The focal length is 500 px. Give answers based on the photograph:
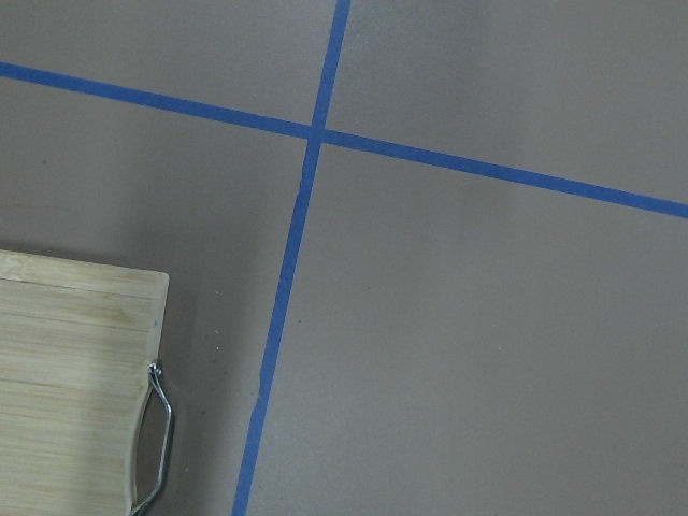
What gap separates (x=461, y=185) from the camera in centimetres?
37.3

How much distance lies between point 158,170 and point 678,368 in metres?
0.420

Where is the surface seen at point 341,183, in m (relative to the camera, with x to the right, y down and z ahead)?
(-0.002, -0.054, 0.368)

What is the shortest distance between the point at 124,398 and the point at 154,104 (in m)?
0.210

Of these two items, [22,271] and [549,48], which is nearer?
[22,271]

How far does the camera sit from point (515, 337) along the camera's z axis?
37.3cm

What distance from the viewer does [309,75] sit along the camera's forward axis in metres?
0.369

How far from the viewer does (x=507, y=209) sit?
14.74 inches

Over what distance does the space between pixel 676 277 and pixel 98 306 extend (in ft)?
1.402

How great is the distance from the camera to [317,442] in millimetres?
364

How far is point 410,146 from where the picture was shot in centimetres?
37.2

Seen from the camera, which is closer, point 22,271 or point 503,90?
point 22,271

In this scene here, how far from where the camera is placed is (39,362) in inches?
13.30

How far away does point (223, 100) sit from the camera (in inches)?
14.37

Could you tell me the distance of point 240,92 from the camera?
0.366 metres

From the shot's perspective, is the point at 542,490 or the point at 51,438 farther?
the point at 542,490

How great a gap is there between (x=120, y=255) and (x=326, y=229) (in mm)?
150

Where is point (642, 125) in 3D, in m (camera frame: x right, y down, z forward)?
(0.230, -0.101, 0.382)

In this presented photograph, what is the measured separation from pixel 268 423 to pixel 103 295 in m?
0.147

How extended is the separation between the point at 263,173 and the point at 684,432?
0.376 metres

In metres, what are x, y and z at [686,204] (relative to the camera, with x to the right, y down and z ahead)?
(0.265, -0.040, 0.382)
